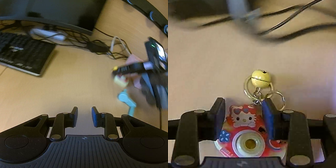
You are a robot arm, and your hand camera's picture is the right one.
Prompt: In this image, is pixel x=324, y=89 over 30 centimeters away from the camera? (Y/N)
Response: N.

Prompt: Tell me if pixel x=217, y=12 is nearer to the camera than 41 centimeters. (Y/N)
Response: Y.

Prompt: How far does pixel x=324, y=89 sit from pixel x=221, y=84, in centimeters?
Response: 11.3 centimeters.

Prompt: Relative to the camera, is pixel x=209, y=62 farther off than pixel x=223, y=142? (Y/N)
Response: Y.

Prompt: Answer this for the image: pixel x=182, y=90 closer to the camera than pixel x=275, y=63? (Y/N)
Response: Y.

Prompt: How far is pixel x=221, y=84 from where the picture was taken, in centimeters?
Response: 19.2 centimeters.

Prompt: What's the 3D distance pixel x=223, y=142 to pixel x=217, y=12, in centimeters?
Response: 14.0 centimeters.

Prompt: How far is pixel x=275, y=63 to pixel x=182, y=90, in centimeters?
Response: 10.3 centimeters.

